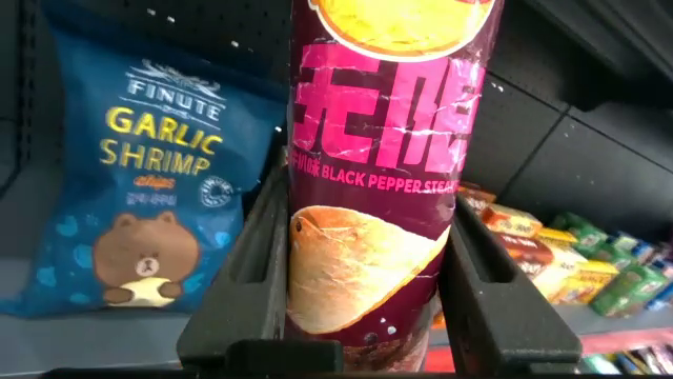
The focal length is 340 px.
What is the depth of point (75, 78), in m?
0.25
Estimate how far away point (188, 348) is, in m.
0.07
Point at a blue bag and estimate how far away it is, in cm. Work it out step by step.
Location: (174, 119)
Edges: (128, 305), (166, 46)
Apparent size = √((166 − 128)² + (305 − 46)²) = 262 px
Real size ≈ 22.4 cm
Depth = focal length × real size / apparent size = 340 × 22.4 / 262 = 29.1 cm
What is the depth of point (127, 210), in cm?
27.1
